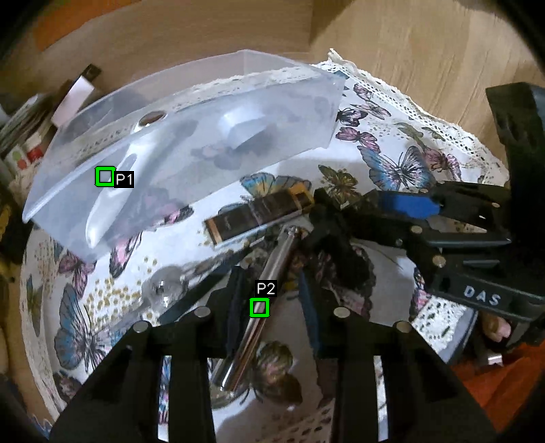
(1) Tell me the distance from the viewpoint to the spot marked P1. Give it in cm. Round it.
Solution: Roughly 9 centimetres.
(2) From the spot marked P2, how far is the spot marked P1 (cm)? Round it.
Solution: Roughly 11 centimetres.
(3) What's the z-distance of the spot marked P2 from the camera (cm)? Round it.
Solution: Roughly 10 centimetres.
